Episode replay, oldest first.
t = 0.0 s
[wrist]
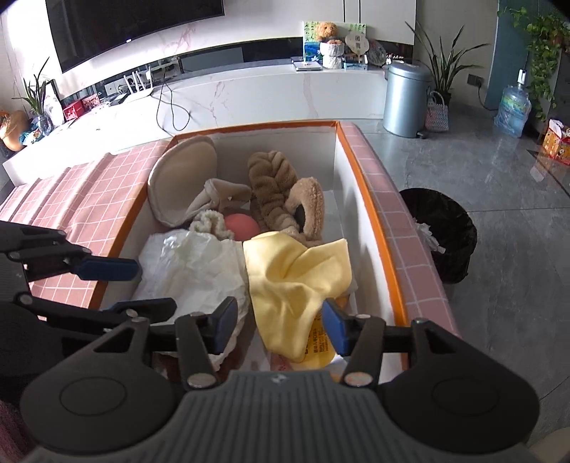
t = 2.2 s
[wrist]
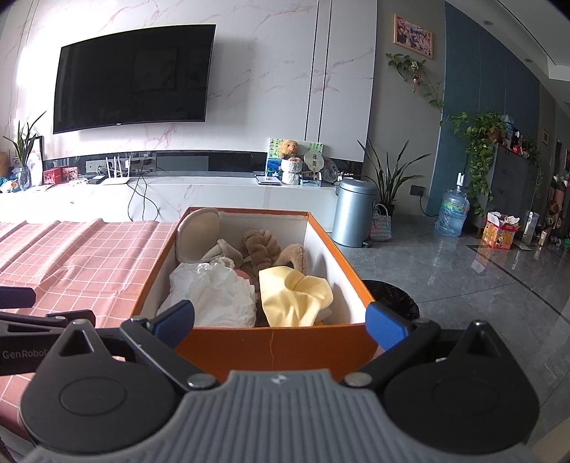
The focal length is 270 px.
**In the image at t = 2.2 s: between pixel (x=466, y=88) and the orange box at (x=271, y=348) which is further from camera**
pixel (x=466, y=88)

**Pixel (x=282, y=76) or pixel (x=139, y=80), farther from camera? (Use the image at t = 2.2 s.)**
pixel (x=282, y=76)

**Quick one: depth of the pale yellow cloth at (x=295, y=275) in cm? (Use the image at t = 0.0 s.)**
18.4 cm

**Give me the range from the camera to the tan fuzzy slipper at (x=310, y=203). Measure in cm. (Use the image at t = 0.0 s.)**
23.3 cm

